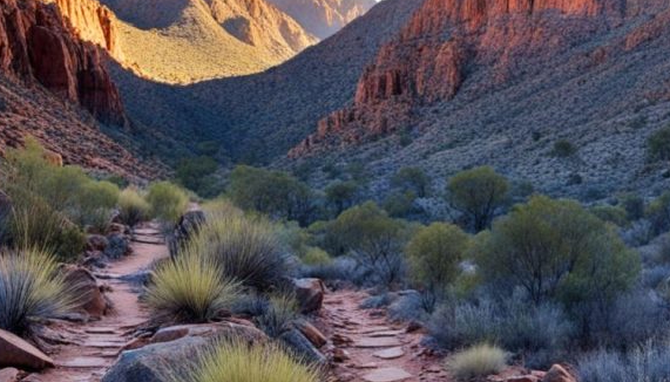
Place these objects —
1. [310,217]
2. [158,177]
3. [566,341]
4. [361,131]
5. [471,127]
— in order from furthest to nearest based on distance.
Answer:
1. [361,131]
2. [471,127]
3. [158,177]
4. [310,217]
5. [566,341]

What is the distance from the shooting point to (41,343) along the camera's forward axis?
19.4ft

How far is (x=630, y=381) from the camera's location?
471cm

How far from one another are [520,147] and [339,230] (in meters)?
28.6

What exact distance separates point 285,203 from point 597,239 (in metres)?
21.9

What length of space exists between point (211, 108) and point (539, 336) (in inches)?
2817

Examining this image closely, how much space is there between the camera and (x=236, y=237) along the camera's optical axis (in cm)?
923

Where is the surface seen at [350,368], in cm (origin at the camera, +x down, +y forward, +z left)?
(186, 694, -15)

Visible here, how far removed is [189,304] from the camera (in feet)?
22.9

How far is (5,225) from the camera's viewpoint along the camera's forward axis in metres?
9.21

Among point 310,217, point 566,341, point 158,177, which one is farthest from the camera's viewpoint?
point 158,177

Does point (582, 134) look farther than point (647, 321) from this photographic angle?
Yes

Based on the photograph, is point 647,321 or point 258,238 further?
point 258,238

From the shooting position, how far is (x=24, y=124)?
28.4 metres

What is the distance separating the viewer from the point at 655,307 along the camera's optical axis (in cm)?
830

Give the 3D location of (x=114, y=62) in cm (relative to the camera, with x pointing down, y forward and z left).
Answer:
(-1485, 7399, 2555)

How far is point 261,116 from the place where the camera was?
75.8 metres

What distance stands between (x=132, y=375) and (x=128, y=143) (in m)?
44.7

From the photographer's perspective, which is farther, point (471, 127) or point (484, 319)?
point (471, 127)

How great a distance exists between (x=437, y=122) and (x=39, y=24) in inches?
1337

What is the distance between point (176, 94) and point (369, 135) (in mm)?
25656

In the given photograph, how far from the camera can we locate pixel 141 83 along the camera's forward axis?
72.4 m

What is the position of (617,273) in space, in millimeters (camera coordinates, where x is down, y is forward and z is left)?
(1155, 9537, -3933)
